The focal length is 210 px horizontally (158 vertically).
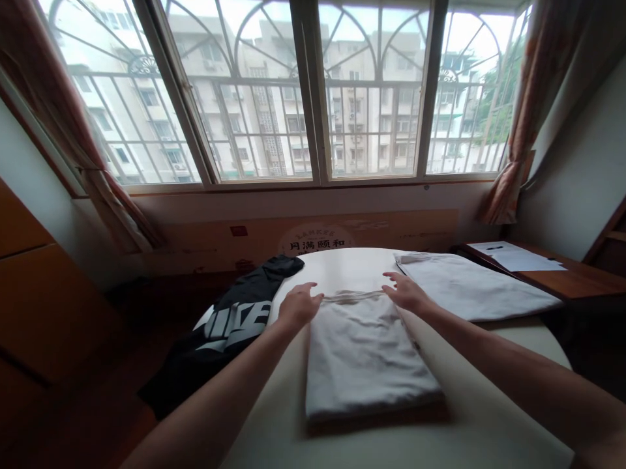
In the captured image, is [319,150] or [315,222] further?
[315,222]

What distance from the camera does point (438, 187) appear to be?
149.2cm

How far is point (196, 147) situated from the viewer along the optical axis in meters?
1.372

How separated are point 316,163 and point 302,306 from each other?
4.196ft

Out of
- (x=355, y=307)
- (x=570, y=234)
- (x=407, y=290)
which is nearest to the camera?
(x=407, y=290)

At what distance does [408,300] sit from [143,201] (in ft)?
5.513

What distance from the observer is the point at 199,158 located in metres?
1.393

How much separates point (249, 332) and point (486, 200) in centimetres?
194.4

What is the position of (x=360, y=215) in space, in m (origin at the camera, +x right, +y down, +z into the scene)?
(0.378, -0.198, 1.588)

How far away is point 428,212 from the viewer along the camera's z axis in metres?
1.546

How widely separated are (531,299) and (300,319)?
524 millimetres

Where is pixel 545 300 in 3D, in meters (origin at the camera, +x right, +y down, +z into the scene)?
(0.525, 0.201, 0.394)

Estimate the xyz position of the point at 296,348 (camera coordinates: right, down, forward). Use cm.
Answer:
(-2.9, 29.7, 41.6)

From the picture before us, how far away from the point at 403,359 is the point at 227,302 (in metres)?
0.420

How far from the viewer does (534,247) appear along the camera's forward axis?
130.3cm

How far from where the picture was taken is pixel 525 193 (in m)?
1.381

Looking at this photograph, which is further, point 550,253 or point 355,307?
point 550,253

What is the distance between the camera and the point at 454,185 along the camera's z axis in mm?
1456

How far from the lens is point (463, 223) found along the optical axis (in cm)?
154.7

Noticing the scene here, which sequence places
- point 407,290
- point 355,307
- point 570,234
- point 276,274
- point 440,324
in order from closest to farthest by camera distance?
point 440,324, point 407,290, point 355,307, point 276,274, point 570,234

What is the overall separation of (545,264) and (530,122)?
1.164 metres

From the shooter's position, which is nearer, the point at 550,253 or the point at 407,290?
the point at 407,290

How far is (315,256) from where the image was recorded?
158.5cm
